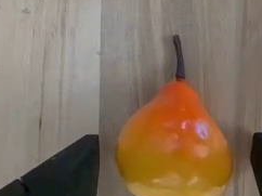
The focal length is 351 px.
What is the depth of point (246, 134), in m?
0.112
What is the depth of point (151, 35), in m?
0.115
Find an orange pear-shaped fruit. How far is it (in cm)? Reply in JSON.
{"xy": [174, 151], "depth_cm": 8.9}
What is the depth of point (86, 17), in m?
0.116
